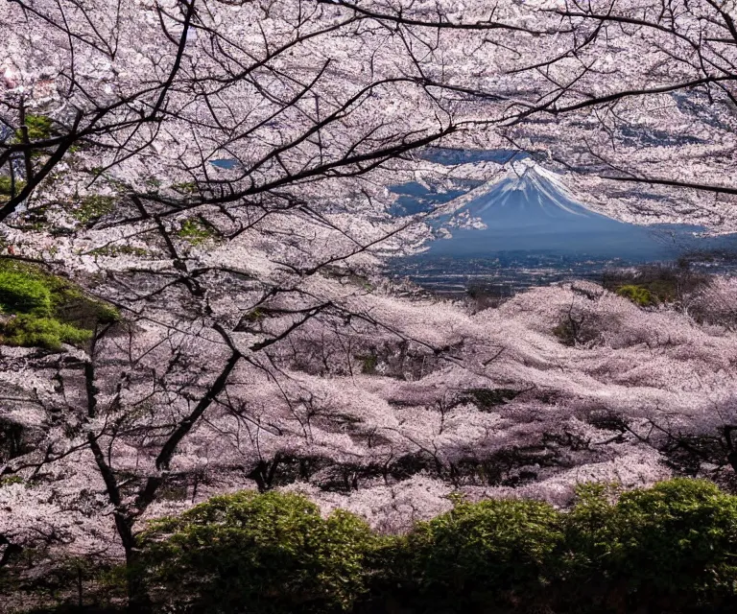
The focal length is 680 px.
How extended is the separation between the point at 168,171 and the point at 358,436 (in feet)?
14.1

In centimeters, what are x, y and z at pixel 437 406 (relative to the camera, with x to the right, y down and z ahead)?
(85, 122, 841)

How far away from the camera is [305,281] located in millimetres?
5598

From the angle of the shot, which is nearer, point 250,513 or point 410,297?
point 250,513

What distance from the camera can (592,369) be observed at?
319 inches

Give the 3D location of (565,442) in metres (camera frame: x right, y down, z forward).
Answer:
(2.36, 1.62, 8.16)

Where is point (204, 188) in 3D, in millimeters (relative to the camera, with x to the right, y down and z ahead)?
(-1036, -750, 4316)

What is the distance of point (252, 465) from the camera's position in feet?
24.9

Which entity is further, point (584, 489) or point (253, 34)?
point (584, 489)

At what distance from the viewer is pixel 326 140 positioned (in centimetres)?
422

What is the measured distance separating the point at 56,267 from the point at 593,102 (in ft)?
9.08

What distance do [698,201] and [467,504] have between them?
317 cm

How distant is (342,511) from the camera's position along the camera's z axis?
5.58 meters

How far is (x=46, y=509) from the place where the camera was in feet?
16.0

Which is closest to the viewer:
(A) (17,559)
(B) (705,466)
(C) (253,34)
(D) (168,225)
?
(C) (253,34)

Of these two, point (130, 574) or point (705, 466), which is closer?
point (130, 574)

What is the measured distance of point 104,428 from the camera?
488cm

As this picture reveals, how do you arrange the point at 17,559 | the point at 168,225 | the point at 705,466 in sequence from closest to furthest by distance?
the point at 168,225 → the point at 17,559 → the point at 705,466

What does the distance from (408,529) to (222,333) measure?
255 cm

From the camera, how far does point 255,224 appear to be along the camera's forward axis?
5.20 metres

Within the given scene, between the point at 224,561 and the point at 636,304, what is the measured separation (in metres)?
9.61

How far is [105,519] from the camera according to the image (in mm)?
6496

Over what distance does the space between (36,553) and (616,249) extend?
1973 cm
